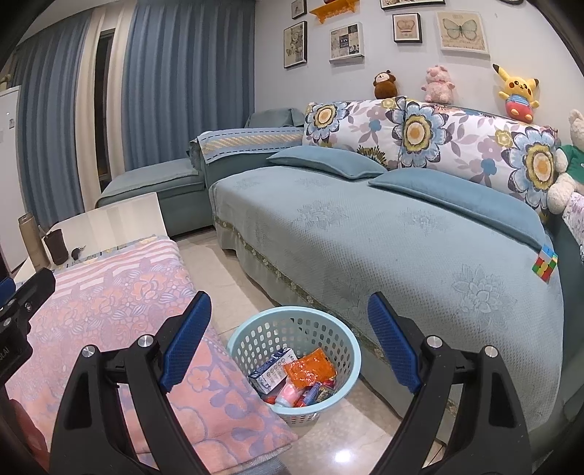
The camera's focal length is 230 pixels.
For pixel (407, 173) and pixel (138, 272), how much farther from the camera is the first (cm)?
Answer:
Around 31.9 centimeters deeper.
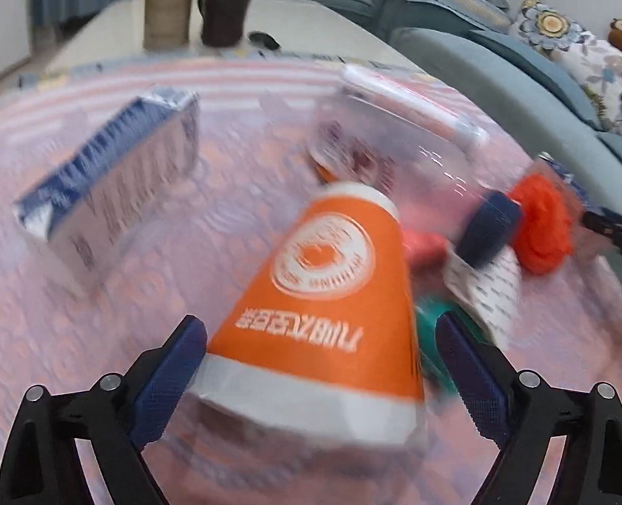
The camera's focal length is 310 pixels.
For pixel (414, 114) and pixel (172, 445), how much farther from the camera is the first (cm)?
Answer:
Around 16.3 centimeters deeper.
